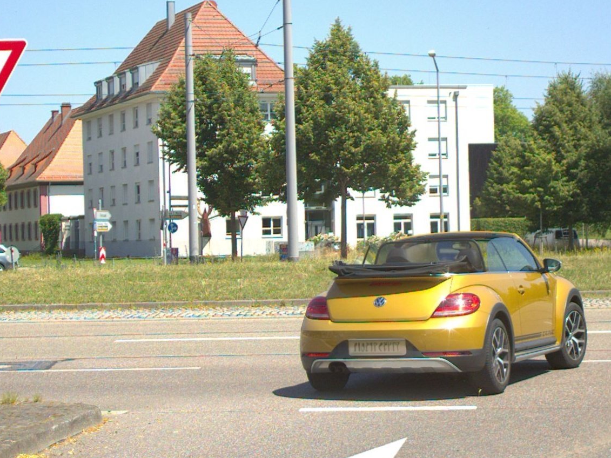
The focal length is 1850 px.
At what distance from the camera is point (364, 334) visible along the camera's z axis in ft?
51.7

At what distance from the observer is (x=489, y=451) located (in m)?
12.4

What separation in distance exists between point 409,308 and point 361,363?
63 cm

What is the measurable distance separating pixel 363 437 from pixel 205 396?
3559mm

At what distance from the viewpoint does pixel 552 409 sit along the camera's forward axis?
49.9 feet

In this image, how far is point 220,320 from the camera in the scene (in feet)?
88.2

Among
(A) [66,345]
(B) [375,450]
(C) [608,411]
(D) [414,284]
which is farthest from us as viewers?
(A) [66,345]

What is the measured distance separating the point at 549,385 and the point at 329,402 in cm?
223

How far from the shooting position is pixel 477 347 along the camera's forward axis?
1573 cm

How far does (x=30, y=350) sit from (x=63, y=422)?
8862 millimetres

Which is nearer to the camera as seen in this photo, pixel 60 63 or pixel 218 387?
pixel 60 63

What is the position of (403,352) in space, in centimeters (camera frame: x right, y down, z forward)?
(83, 104, 1571)

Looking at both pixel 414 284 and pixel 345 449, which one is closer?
pixel 345 449

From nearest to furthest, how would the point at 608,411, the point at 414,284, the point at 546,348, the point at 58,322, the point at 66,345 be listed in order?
1. the point at 608,411
2. the point at 414,284
3. the point at 546,348
4. the point at 66,345
5. the point at 58,322

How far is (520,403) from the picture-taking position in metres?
15.7

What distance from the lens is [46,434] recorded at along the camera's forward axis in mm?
12652

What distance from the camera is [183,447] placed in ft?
42.4

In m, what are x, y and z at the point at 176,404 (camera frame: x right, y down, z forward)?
(-1.13, 1.53, 16.12)

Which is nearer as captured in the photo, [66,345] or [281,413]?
[281,413]

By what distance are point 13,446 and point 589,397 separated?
5.92 meters

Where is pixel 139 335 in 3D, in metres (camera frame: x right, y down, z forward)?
(-2.22, 1.40, 24.61)

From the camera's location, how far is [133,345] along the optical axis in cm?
2278

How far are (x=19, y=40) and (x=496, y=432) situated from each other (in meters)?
4.80
